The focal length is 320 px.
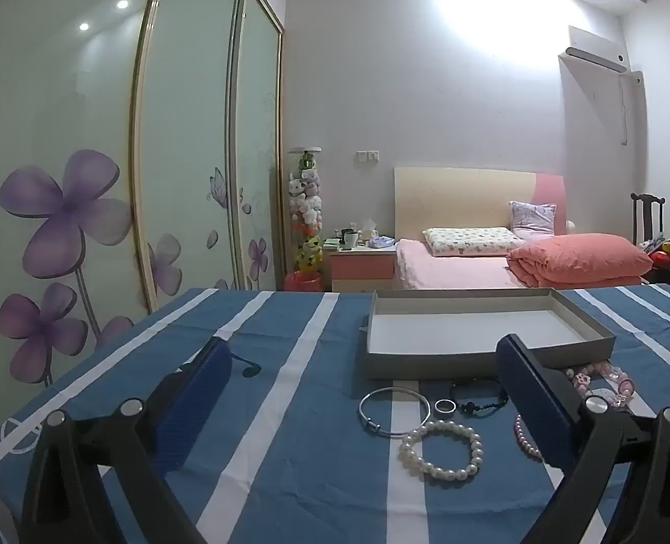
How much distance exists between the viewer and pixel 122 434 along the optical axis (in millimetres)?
56

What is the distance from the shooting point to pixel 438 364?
32.1cm

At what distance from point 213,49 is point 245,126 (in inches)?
21.94

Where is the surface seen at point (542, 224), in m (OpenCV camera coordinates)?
(1.603, -0.353, 2.076)

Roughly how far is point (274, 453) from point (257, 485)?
0.039m

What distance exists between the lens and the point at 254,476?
212 mm

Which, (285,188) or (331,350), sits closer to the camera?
(331,350)

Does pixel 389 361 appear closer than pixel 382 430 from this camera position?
No

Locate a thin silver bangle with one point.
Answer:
(392, 413)

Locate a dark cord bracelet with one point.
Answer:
(478, 397)

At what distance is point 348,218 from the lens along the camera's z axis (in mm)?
2459

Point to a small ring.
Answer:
(445, 407)

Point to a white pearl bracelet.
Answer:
(441, 452)

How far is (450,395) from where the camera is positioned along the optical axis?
0.987 feet

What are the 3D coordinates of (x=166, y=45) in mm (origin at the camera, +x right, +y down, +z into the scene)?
(-662, -819, 841)

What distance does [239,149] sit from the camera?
5.372ft

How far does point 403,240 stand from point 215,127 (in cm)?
153.8

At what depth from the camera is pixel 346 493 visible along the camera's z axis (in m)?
0.197

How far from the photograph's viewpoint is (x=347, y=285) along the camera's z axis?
7.347ft

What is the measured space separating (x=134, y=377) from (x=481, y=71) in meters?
2.816
